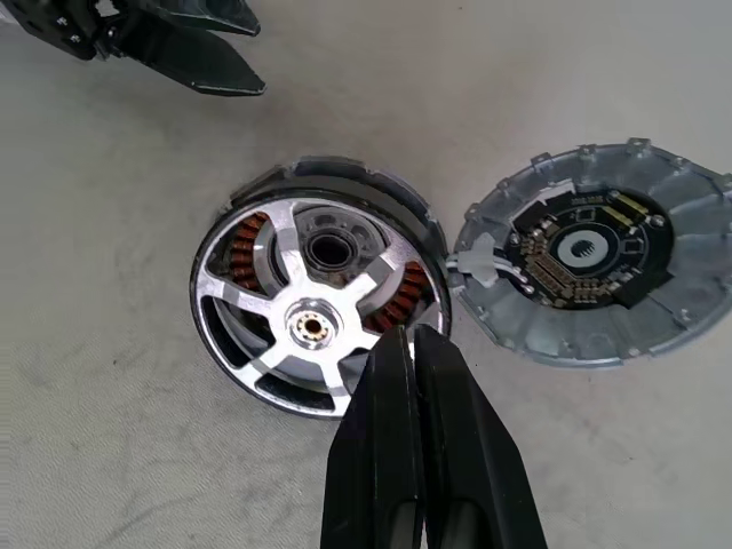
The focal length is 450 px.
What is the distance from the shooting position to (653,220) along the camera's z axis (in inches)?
4.58

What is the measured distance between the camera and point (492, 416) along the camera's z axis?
0.229 feet

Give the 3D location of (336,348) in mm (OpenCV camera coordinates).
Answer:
(-7, 26, 153)

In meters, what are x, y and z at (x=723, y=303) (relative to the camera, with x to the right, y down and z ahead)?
(0.083, 0.007, 0.101)

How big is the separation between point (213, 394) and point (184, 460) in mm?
24

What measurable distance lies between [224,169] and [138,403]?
11.6 cm

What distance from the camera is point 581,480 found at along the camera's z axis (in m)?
0.169

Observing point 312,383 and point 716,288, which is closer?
point 716,288

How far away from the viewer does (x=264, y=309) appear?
154mm

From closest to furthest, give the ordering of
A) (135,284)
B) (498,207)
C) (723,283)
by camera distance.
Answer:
(723,283) < (498,207) < (135,284)

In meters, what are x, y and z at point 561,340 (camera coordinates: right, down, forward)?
(0.054, 0.018, 0.120)

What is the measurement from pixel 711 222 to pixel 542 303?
0.145 feet

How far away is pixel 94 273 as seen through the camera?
0.186m

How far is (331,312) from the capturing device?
149 mm

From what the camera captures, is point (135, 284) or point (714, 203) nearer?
point (714, 203)

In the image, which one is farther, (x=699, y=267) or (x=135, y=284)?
(x=135, y=284)

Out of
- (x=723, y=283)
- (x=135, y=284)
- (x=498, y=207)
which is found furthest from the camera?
(x=135, y=284)

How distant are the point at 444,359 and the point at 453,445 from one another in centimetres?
1.8

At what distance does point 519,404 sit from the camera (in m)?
0.181

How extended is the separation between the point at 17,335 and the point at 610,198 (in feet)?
0.687

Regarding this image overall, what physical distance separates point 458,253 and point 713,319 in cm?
6.5

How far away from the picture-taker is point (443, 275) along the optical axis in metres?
0.138

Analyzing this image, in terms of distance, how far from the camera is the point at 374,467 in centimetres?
6.1
